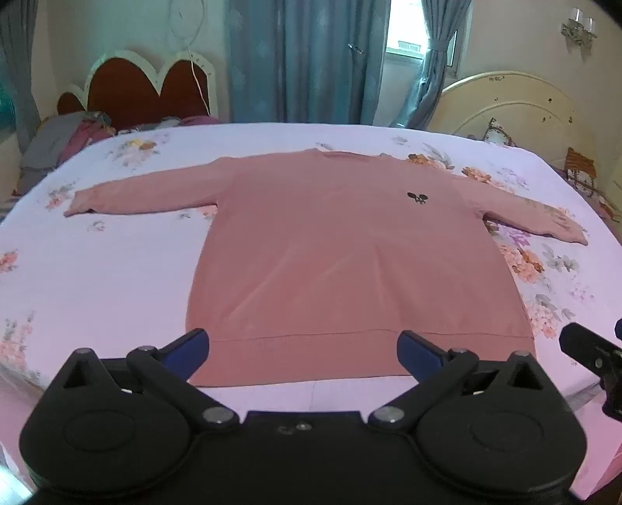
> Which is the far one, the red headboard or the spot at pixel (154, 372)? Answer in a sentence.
As for the red headboard and the spot at pixel (154, 372), the farther away is the red headboard.
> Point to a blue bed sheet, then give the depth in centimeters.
This image doesn't seem to have a blue bed sheet in it.
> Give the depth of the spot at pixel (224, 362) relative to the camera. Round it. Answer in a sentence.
Seen from the camera, the spot at pixel (224, 362) lies at a depth of 29 centimetres.
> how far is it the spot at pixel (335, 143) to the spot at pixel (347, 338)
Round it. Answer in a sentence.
From the spot at pixel (335, 143) to the spot at pixel (347, 338) it is 57 centimetres.
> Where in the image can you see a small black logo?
(417, 198)
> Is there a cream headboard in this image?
Yes
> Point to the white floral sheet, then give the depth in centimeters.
(97, 279), 36 centimetres
